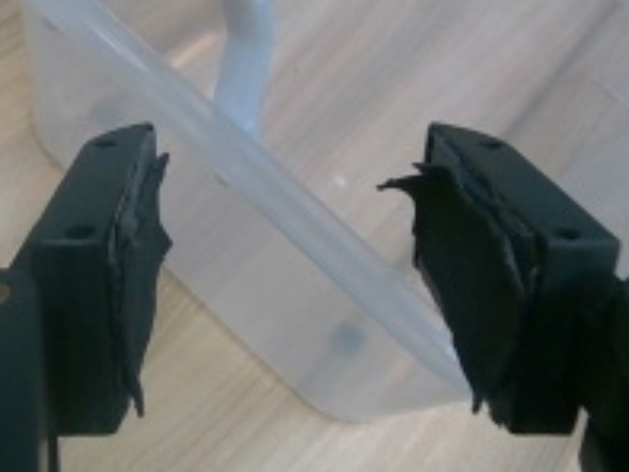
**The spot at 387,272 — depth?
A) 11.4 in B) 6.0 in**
B) 6.0 in

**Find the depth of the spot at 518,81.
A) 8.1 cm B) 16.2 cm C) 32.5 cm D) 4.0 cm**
C) 32.5 cm

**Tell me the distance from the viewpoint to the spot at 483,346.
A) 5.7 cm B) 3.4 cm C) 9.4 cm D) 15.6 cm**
C) 9.4 cm

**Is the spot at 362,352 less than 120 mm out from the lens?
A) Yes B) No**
B) No

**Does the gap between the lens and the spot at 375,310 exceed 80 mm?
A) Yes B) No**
A) Yes

